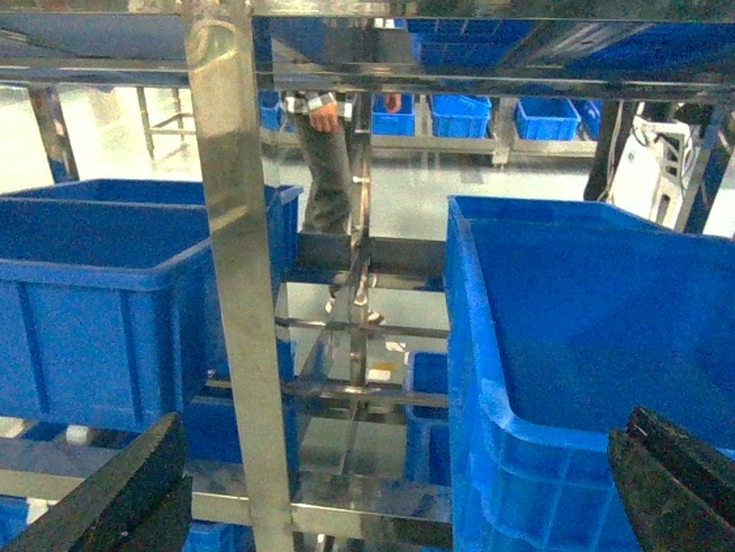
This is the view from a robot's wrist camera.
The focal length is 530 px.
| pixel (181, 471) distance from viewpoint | 9.7 centimeters |
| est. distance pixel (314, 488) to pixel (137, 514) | 41.0 centimeters |
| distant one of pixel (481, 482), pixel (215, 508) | pixel (215, 508) |
